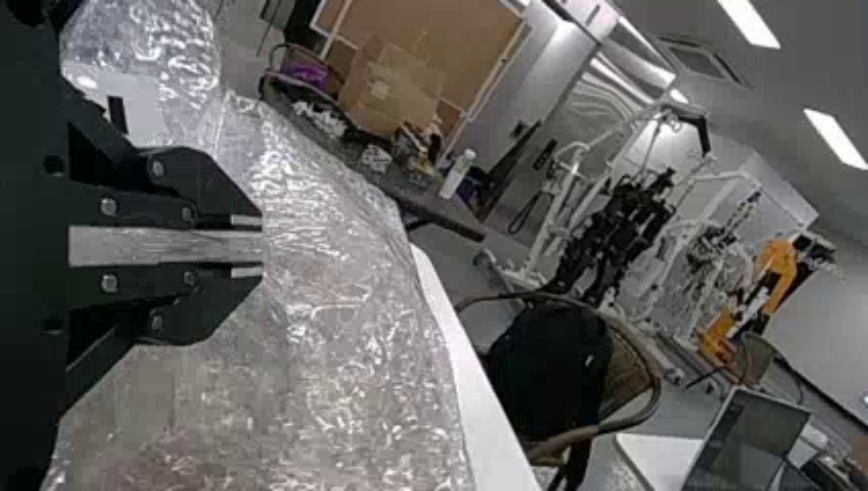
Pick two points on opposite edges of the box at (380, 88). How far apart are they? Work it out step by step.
True size ~ 37.7 cm
Edge pixels: (349, 74), (435, 112)
Size in the image = sqrt((435 - 349)**2 + (112 - 74)**2) = 94 px
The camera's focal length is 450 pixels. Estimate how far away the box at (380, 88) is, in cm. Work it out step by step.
Distance = focal length * true size / size in the image = 450 * 37.7 / 94 = 180.5 cm
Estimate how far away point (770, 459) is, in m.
0.92
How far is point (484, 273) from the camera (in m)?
3.58
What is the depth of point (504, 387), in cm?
130.0
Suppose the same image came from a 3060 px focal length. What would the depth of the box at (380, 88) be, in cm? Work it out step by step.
Distance = focal length * true size / size in the image = 3060 * 37.7 / 94 = 1227.3 cm
